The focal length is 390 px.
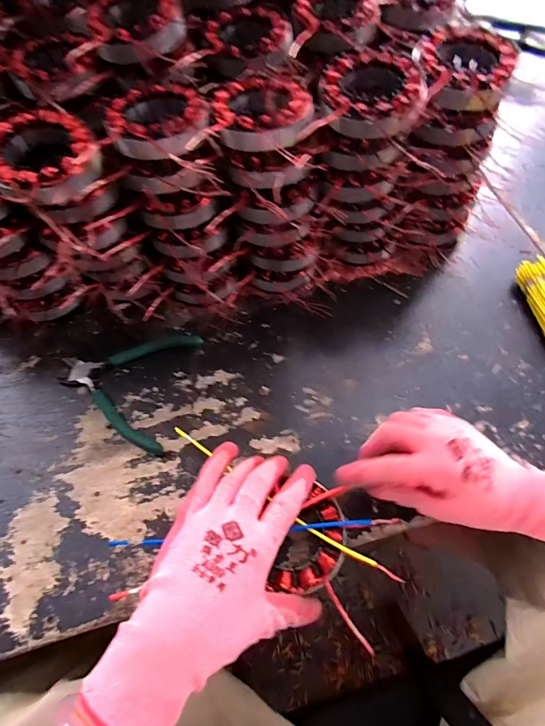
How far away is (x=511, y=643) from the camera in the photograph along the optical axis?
0.38 metres

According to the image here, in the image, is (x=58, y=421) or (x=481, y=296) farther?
(x=481, y=296)

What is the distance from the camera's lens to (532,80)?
27.20 inches

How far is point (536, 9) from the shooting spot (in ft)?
2.15

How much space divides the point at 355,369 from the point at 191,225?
0.22 metres

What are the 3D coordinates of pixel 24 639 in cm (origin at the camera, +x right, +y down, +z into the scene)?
(-19.1, 21.4, 30.2)

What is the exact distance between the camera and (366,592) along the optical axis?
79.5 centimetres

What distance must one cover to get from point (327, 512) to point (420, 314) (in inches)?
9.93

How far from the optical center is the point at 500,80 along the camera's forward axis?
0.34m

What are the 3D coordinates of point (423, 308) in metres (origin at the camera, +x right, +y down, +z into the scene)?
(0.174, -0.063, 0.451)

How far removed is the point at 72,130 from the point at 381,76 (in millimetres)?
272

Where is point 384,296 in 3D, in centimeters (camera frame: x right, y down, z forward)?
(13.2, -7.9, 46.2)

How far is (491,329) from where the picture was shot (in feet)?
1.41

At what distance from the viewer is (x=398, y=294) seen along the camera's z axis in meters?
0.46

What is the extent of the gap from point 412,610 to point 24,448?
77.0cm

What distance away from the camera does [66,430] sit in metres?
0.40

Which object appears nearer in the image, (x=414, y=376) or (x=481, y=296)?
(x=414, y=376)

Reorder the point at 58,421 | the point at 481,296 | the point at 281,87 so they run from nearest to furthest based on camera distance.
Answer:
the point at 281,87 < the point at 58,421 < the point at 481,296

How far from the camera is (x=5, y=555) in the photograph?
33.2 centimetres

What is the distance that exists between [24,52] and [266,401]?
42.0cm

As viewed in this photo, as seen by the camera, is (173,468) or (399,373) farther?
(399,373)

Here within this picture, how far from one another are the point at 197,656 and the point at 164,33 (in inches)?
19.76

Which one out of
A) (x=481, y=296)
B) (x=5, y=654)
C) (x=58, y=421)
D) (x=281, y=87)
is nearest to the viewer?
(x=5, y=654)
